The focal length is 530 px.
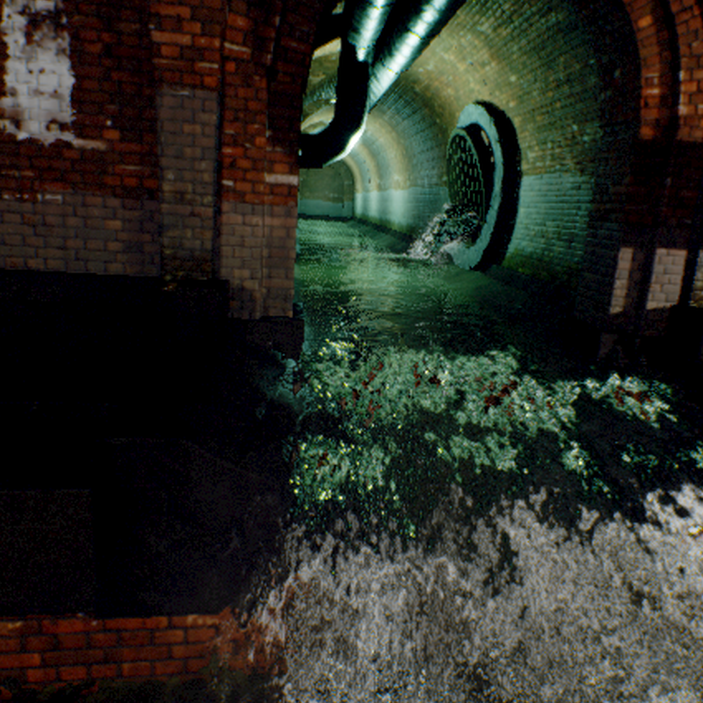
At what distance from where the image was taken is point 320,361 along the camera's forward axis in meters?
5.12

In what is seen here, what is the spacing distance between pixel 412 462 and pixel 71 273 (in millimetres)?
3231

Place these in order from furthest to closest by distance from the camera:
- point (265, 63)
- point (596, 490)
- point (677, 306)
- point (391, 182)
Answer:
1. point (391, 182)
2. point (677, 306)
3. point (265, 63)
4. point (596, 490)

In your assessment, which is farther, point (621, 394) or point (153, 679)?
point (621, 394)

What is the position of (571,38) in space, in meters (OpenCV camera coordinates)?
(2.87, -4.08, 6.42)

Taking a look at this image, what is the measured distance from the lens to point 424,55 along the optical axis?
34.0 ft

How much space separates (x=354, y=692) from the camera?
3.33 m

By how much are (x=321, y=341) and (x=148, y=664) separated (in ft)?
11.1

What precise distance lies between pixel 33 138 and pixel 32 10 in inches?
37.3

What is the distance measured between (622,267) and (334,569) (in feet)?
13.5

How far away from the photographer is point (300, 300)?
25.9 feet

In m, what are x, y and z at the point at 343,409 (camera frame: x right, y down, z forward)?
(-0.05, 0.42, 4.05)

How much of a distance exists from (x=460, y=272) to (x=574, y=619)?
851cm

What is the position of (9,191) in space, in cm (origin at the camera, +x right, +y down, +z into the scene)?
(-278, -133, 442)

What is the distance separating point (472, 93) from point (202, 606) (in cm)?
1033

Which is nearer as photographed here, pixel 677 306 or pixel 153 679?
pixel 153 679

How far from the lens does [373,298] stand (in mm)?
9585

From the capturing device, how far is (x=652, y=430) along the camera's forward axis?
3.98 m

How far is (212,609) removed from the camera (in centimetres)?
296

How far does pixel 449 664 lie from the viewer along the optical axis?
131 inches

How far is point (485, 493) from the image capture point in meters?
3.66

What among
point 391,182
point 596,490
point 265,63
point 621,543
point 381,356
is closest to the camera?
point 621,543

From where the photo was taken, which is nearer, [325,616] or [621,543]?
[325,616]
